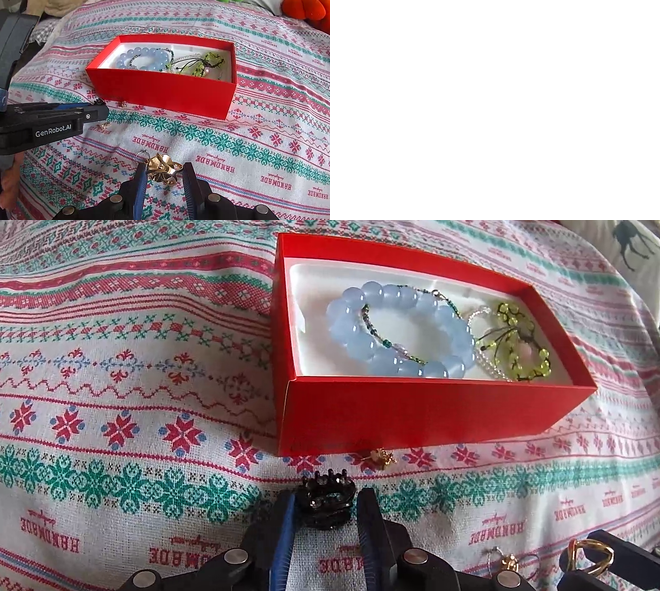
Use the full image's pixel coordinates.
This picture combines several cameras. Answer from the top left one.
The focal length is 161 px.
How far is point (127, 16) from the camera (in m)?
0.378
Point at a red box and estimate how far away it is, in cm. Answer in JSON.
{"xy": [160, 91], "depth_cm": 17.8}
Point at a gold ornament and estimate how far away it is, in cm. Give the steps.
Position in the image: (161, 168)
Edges: (148, 161), (175, 175)
Size in the image = sqrt((175 - 148)^2 + (175 - 161)^2) = 30 px
Actual size: about 2.5 cm
Depth = focal length * actual size / size in the image = 161 * 2.5 / 30 = 13.4 cm
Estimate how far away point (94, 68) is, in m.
0.175
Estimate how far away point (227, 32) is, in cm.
28.9
